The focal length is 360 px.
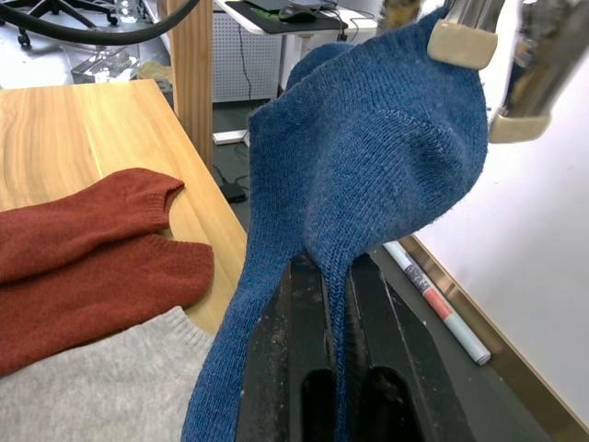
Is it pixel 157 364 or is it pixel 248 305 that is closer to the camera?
pixel 248 305

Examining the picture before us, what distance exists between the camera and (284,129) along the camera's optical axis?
0.418ft

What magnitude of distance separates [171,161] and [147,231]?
114mm

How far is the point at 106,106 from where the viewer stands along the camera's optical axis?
1.442 feet

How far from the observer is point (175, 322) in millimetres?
234

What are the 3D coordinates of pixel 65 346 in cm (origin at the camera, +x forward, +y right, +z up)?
(21.3, -13.7, -7.7)

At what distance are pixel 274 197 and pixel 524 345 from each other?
3.269 feet

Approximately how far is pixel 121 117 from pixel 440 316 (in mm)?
971

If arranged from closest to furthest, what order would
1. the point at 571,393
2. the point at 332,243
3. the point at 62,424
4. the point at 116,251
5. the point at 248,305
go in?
the point at 332,243 < the point at 248,305 < the point at 62,424 < the point at 116,251 < the point at 571,393

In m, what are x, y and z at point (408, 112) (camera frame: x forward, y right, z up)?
(0.092, 0.030, 0.028)

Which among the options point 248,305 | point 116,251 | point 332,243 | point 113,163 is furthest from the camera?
point 113,163

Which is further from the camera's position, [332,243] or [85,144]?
[85,144]

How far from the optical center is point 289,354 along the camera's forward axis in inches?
2.38

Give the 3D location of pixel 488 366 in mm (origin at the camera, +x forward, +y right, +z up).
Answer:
(950, 528, -395)

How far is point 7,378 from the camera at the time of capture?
19.5 centimetres

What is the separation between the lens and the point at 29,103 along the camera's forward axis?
0.42 m

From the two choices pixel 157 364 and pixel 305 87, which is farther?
pixel 157 364

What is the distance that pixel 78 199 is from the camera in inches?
12.12

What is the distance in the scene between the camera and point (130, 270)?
26.1cm

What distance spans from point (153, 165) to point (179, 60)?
0.13 metres

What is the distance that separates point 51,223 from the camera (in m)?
0.27

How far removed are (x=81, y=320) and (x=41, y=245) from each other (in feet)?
0.23

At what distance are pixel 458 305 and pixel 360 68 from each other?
106.6 cm
